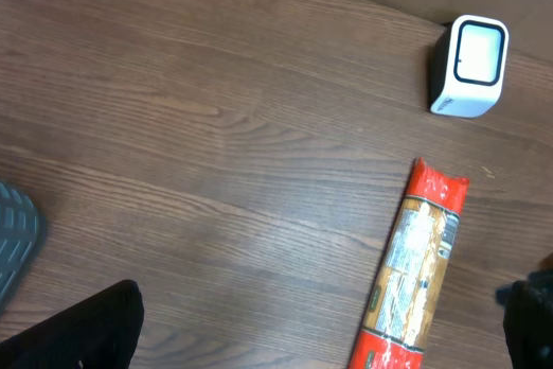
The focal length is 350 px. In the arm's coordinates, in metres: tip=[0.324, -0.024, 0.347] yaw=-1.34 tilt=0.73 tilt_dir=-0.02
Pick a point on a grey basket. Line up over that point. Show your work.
Grey basket: at (12, 226)
Spot straight below the gripper: (257, 272)
Offset right in the picture ~ -0.241 m
Offset up in the picture ~ 0.042 m
Picture right, in the arm's axes = (cos(yaw), sin(yaw)) = (cos(-1.34), sin(-1.34)) = (0.229, -0.973)
Picture up, in the arm's axes = (-sin(yaw), cos(yaw)) = (0.973, 0.229)
Move = offset right * picture right + offset up * picture up = -0.241 * (0.229, -0.973) + 0.042 * (0.973, 0.229) = (-0.014, 0.244) m
New position = tip + move = (0.324, -0.024) + (-0.014, 0.244) = (0.310, 0.220) m
Length of the move = sqrt((-0.014)**2 + 0.244**2) = 0.244 m
Lined up to begin with (within 0.02 m)? 0.244 >= 0.02, so no
